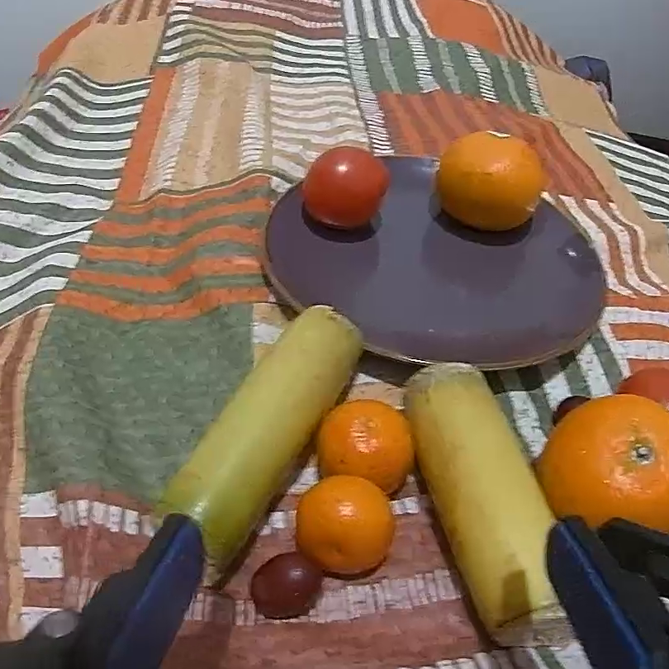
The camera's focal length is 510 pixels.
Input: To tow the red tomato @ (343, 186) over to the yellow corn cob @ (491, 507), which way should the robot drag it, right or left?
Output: right
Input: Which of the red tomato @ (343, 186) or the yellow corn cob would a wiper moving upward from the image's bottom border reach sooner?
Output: the yellow corn cob
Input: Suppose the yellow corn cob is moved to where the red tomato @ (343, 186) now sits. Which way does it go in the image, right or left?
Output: left
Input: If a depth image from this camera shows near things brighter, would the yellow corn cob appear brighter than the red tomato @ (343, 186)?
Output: yes
